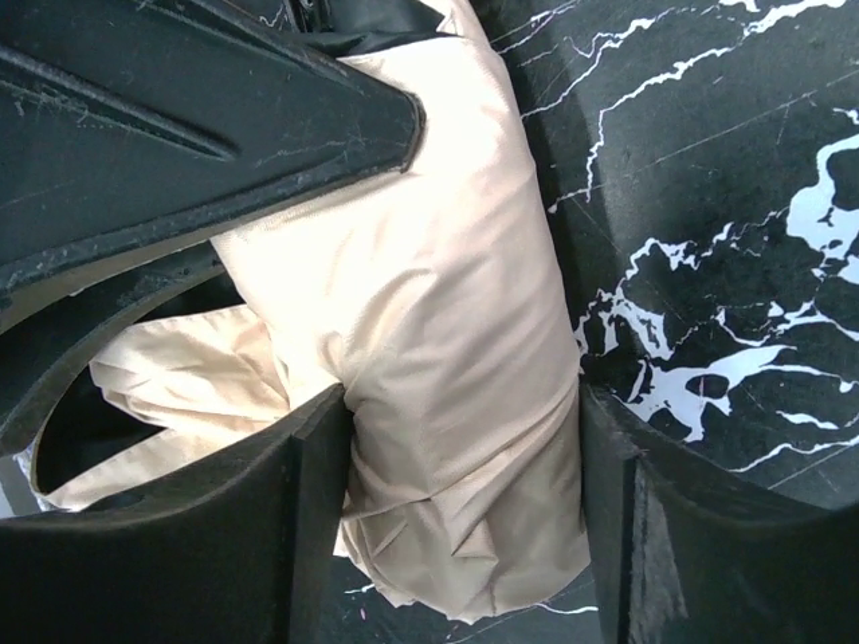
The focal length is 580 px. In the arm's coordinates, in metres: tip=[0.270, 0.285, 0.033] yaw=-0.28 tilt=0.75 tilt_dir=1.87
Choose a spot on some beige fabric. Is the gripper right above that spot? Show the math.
Beige fabric: pixel (396, 278)
Spot straight below the gripper: (464, 396)
Error right in the image ≈ 0.000 m
Error up in the image ≈ 0.034 m
Image right, in the arm's axes = (cos(yaw), sin(yaw)) = (cos(-0.28), sin(-0.28)) = (0.961, -0.276)
Image up, in the arm's axes = (-sin(yaw), cos(yaw)) = (0.276, 0.961)
Move = error right · image right + error up · image up = 0.000 · (0.961, -0.276) + 0.034 · (0.276, 0.961) = (0.009, 0.033) m
Target = tip + move = (0.270, 0.285) + (0.009, 0.033) = (0.279, 0.318) m
Length of the move = √(0.009² + 0.033²) = 0.034 m
Lined up (within 0.02 m)? 0.034 ≥ 0.02, so no
